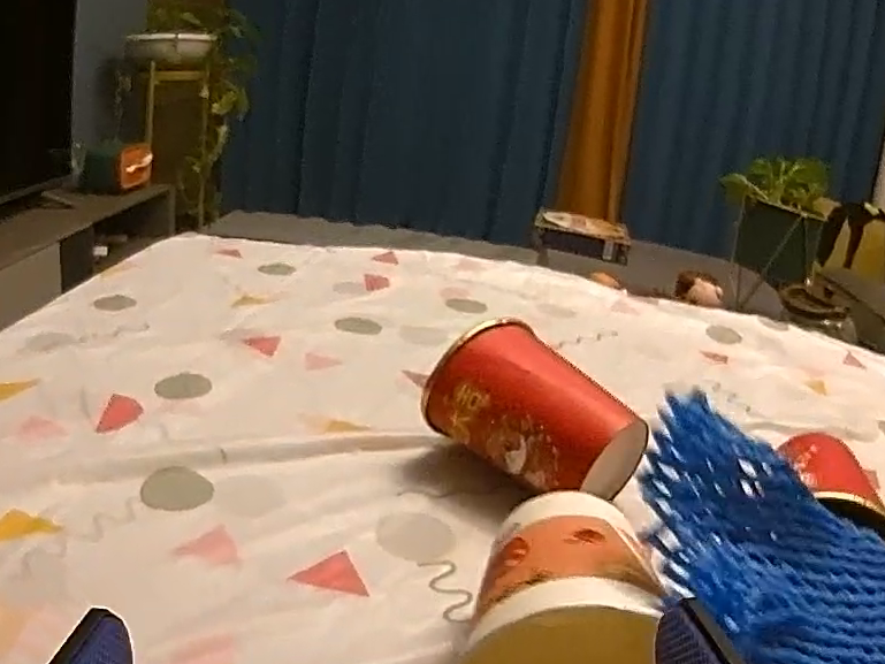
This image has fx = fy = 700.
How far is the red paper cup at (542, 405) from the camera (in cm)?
30.8
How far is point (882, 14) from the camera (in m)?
2.29
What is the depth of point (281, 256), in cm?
60.3
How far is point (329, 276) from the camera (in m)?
0.56
